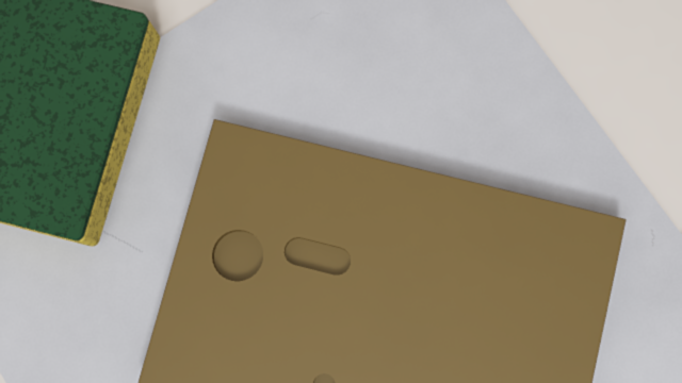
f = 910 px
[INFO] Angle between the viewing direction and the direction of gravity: 10°
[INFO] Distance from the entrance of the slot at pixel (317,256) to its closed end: 0.4 cm
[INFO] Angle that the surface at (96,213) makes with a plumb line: 1°
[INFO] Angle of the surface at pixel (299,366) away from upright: 90°
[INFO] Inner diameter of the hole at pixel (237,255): 2.3 cm
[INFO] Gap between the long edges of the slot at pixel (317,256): 1.2 cm
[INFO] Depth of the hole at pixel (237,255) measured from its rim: 0.5 cm
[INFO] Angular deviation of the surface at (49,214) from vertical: 90°
